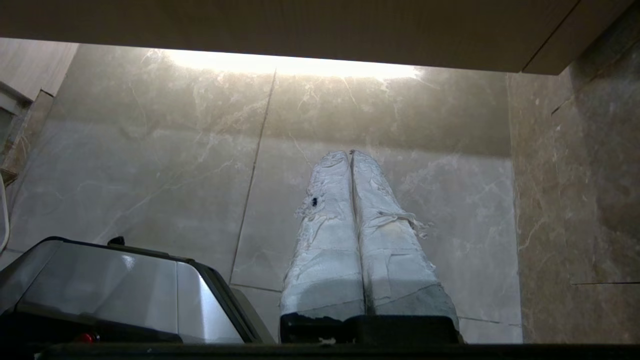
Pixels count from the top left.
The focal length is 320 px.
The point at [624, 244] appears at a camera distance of 40 centimeters.
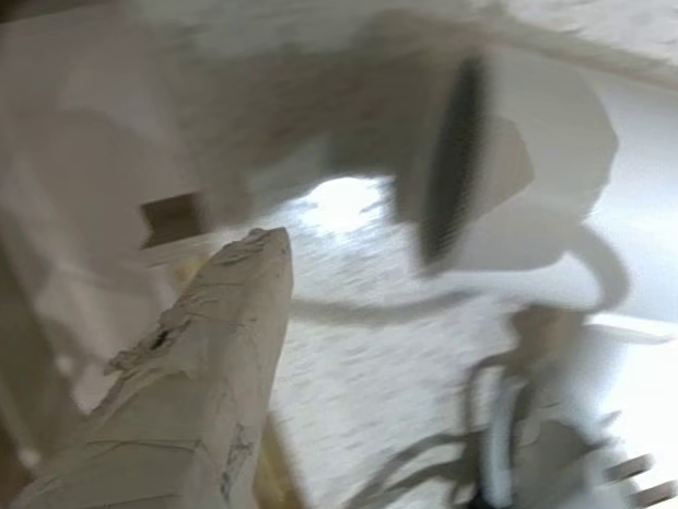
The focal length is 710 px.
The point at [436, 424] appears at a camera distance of 26 centimeters.
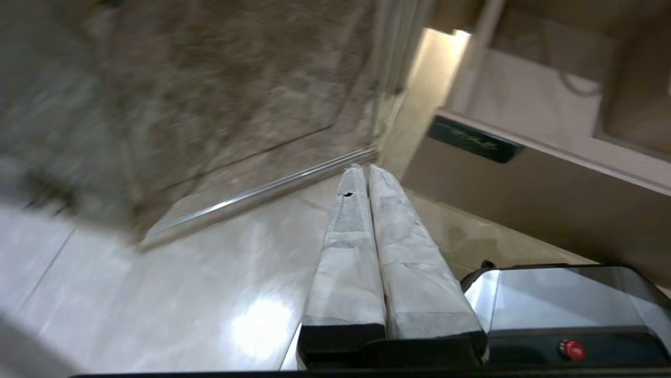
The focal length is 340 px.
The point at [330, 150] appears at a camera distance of 81 centimeters.
